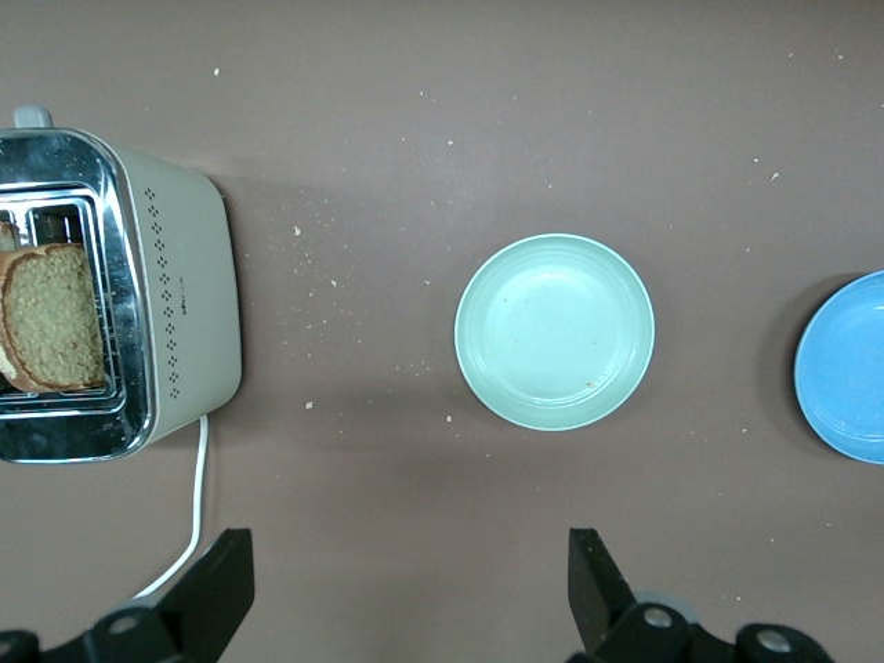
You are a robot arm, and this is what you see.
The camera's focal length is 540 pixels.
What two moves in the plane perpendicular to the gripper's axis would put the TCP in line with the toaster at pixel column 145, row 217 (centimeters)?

To center the toaster at pixel column 145, row 217 on the tool axis, the gripper moves 21.8 centimeters left and 13.2 centimeters up.

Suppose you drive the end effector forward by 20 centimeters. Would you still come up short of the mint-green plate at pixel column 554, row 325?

Yes

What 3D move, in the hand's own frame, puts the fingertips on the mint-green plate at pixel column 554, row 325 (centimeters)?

Move the gripper 12.0 centimeters right, 4.1 centimeters up and 38.9 centimeters forward.

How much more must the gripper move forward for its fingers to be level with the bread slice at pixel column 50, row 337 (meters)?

The bread slice at pixel column 50, row 337 is 0.214 meters ahead.

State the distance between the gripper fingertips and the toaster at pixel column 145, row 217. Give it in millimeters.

My estimate: 357 millimeters.

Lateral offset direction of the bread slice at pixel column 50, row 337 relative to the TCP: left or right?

Going by the photo, left.

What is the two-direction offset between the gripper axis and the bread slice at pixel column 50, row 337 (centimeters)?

In the gripper frame, pointing the fingers straight at the bread slice at pixel column 50, row 337 calls for a shift of 27.0 centimeters left and 4.3 centimeters up.

